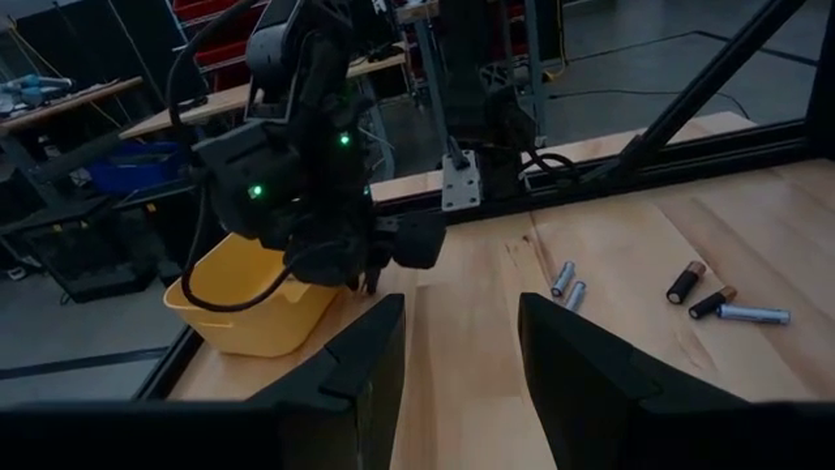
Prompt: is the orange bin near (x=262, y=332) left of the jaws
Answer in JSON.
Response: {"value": true}

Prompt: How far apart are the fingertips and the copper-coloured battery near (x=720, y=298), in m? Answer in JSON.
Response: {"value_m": 0.325}

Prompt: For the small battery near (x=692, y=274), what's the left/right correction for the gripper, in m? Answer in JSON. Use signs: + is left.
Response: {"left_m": -0.223}

